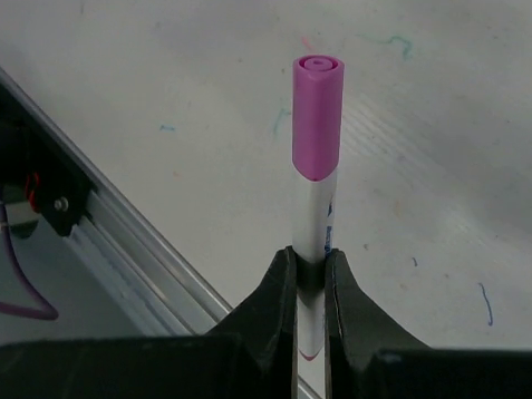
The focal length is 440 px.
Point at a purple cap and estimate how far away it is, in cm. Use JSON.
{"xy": [318, 75], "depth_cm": 9.6}
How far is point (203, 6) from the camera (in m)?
0.313
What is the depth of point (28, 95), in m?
0.440
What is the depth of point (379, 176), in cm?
26.3
